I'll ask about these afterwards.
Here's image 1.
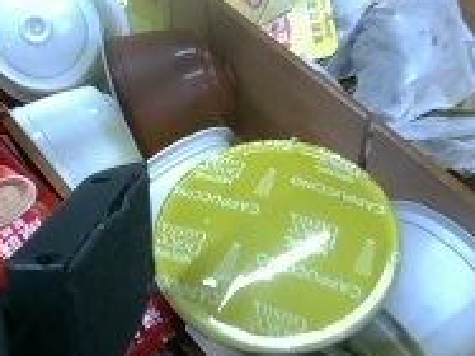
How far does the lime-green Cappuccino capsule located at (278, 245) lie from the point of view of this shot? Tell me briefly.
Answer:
Approximately 3.7 inches.
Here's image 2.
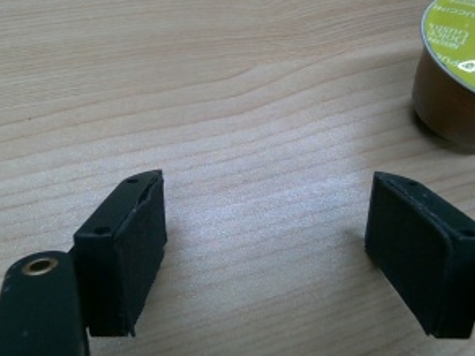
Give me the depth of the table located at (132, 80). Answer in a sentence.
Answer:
It's about 5.5 inches away.
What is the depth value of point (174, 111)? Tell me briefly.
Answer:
Around 5.2 inches.
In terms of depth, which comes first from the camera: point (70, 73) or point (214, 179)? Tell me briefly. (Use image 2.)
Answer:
point (214, 179)
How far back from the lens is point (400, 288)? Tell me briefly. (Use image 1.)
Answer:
Roughly 5.3 inches from the viewpoint.
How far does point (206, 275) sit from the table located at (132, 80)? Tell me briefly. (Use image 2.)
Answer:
3.3 inches
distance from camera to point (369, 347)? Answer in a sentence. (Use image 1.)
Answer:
It's 5.4 inches away.
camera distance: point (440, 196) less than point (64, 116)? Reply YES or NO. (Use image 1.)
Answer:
YES
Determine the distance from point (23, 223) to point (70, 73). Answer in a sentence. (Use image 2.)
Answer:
I get 2.6 inches.
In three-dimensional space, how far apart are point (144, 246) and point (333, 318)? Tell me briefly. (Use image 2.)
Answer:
2.2 inches
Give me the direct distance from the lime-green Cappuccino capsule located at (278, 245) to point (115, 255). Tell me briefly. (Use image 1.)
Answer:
About 1.2 inches apart.
